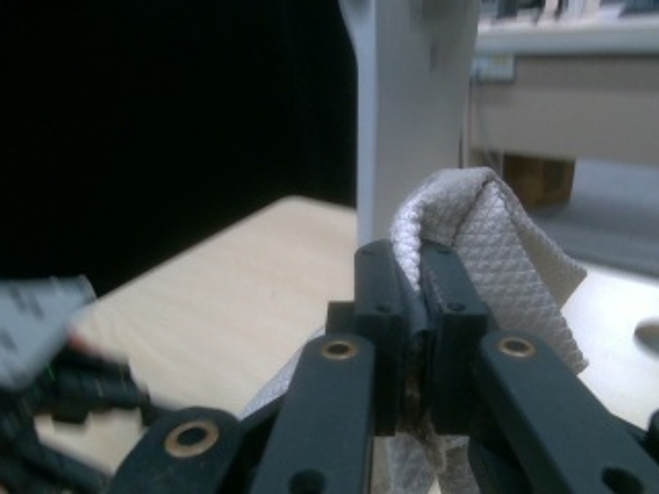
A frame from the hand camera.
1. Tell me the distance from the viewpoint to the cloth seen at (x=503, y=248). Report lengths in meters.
about 0.092 m
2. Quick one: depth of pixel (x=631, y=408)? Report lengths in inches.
about 12.2 in
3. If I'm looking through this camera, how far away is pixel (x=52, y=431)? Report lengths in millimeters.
about 383 mm
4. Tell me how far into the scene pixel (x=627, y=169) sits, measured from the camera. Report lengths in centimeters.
about 206.6 cm
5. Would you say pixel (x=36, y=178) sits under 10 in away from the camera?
no
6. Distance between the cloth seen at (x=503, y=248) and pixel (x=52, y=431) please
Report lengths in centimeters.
about 42.1 cm
